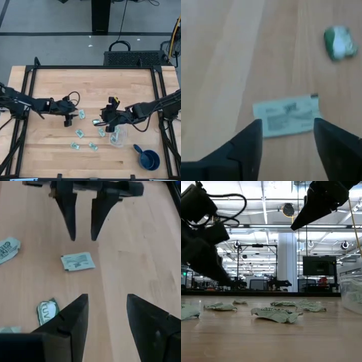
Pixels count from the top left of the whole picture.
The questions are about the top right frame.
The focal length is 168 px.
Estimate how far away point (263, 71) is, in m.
0.178
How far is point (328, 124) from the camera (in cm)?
9.4
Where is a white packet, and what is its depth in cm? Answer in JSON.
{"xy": [287, 115], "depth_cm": 15.3}
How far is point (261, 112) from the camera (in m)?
0.156
